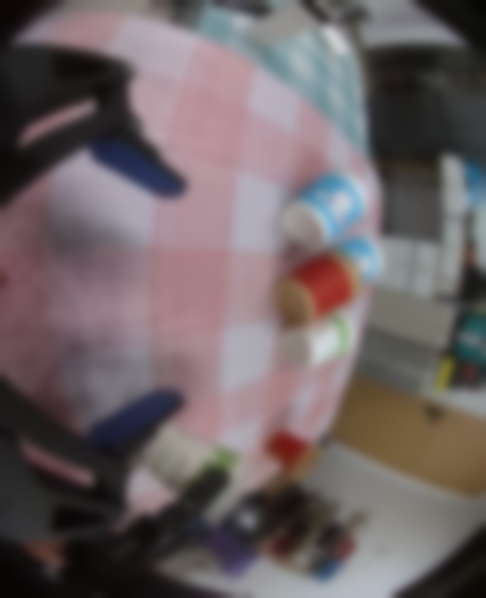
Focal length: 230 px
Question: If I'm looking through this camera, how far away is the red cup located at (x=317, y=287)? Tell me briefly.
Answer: About 228 mm.

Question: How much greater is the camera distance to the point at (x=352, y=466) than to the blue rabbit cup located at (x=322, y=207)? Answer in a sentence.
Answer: My estimate is 1649 mm.

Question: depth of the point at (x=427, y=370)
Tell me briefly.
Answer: Approximately 1127 mm.

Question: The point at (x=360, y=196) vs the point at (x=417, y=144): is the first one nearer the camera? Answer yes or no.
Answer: Yes.

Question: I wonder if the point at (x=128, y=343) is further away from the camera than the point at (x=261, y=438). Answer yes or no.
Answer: No.

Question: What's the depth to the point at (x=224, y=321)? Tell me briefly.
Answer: Close to 219 mm.

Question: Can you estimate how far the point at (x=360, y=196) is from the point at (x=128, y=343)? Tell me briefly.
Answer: Just about 266 mm.

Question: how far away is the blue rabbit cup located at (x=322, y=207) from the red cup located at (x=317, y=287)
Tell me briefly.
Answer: approx 80 mm

